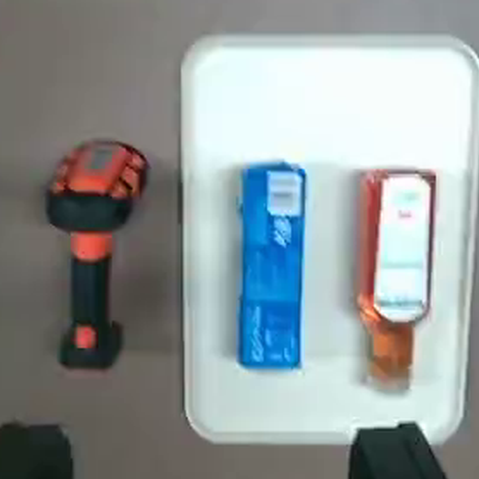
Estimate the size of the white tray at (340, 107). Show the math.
Real span ≈ 38.3 cm
Edges: (331, 38), (331, 441)
Apparent span = 441 − 38 = 403 px
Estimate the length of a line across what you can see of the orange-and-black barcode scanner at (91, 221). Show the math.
Real span ≈ 19.7 cm
Edges: (70, 365), (103, 141)
Apparent span = √((103 − 70)² + (365 − 141)²) = 226 px
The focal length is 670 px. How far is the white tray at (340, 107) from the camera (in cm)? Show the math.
Distance from the camera = focal length × real span / apparent span = 670 × 38.3 / 403 = 63.7 cm
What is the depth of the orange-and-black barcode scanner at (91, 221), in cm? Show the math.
Distance from the camera = focal length × real span / apparent span = 670 × 19.7 / 226 = 58.4 cm
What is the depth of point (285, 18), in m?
0.59
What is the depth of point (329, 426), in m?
0.65
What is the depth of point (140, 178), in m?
0.59
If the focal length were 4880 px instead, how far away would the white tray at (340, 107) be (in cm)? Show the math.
Distance from the camera = focal length × real span / apparent span = 4880 × 38.3 / 403 = 463.8 cm
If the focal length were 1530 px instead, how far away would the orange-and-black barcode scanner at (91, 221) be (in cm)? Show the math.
Distance from the camera = focal length × real span / apparent span = 1530 × 19.7 / 226 = 133.4 cm
